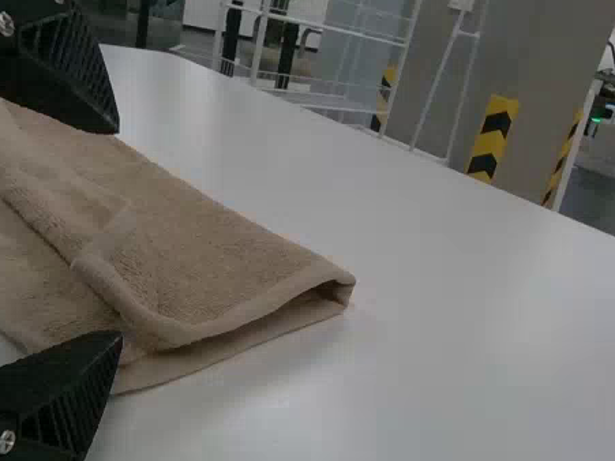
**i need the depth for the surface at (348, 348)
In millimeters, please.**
265

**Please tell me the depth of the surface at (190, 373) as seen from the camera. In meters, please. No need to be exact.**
0.22

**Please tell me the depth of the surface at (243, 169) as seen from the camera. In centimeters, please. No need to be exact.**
50

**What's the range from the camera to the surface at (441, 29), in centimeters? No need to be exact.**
244

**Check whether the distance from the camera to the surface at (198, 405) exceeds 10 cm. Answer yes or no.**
yes

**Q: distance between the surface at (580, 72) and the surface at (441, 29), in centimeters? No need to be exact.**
73

